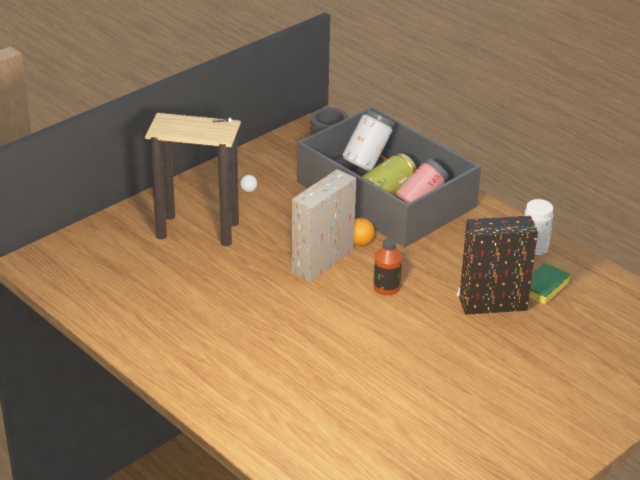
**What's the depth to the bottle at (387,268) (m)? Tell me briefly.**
Roughly 3.08 meters from the viewpoint.

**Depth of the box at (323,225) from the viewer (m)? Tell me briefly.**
Maybe 3.11 meters.

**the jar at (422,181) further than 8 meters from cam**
no

